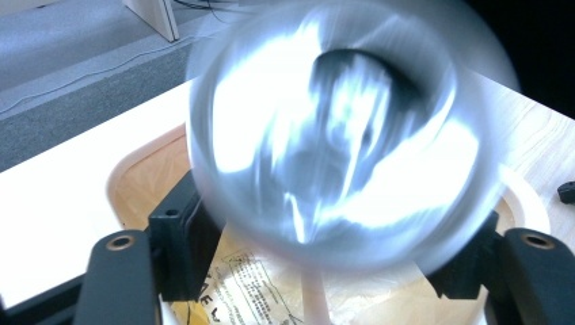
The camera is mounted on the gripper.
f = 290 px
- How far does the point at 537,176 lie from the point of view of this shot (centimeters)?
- approximately 32.3 cm
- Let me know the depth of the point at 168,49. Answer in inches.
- approximately 60.5 in
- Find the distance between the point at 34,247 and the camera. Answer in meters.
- approximately 0.255 m
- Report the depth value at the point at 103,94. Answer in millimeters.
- approximately 1314 mm
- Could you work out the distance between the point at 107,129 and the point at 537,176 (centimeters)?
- approximately 49.2 cm
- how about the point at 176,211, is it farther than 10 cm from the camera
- no
